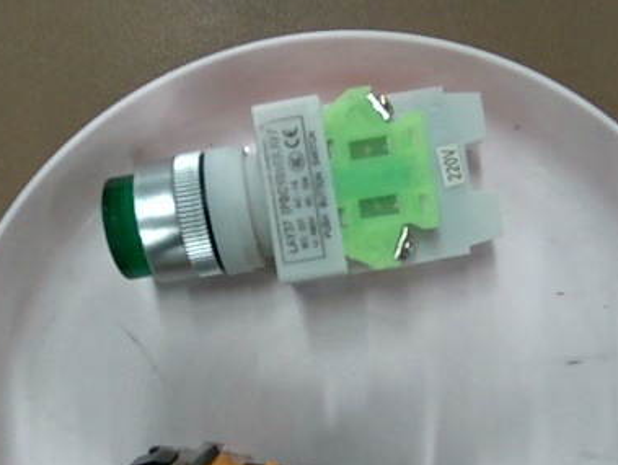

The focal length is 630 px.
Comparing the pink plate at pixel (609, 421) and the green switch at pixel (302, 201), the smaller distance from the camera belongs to the green switch.
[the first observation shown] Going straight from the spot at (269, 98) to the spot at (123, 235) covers 4.6 cm.
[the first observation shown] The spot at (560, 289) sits 15.2 cm from the camera.
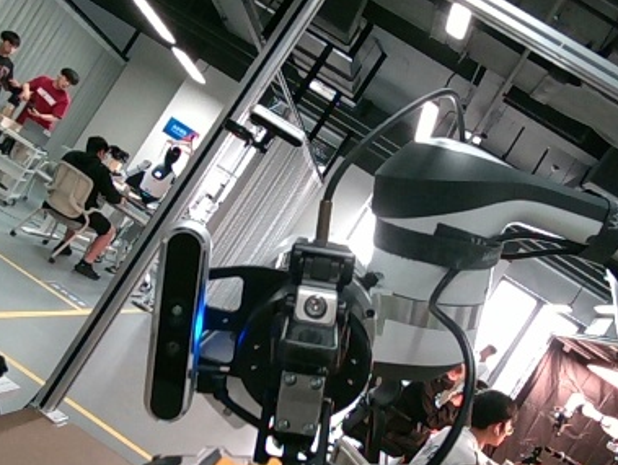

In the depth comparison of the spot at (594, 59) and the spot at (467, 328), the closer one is the spot at (467, 328).
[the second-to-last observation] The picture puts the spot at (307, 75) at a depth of 14.6 cm.
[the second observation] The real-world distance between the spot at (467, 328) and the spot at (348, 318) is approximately 17.1 cm.
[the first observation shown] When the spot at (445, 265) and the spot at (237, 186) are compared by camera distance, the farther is the spot at (445, 265).
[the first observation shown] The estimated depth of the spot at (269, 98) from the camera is 14.8 cm.
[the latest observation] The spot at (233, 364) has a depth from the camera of 30.7 cm.
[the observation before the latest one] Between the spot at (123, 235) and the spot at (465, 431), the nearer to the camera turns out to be the spot at (123, 235).
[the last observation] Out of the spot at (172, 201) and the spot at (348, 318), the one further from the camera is the spot at (172, 201).
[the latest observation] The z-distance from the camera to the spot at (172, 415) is 29.5 cm.
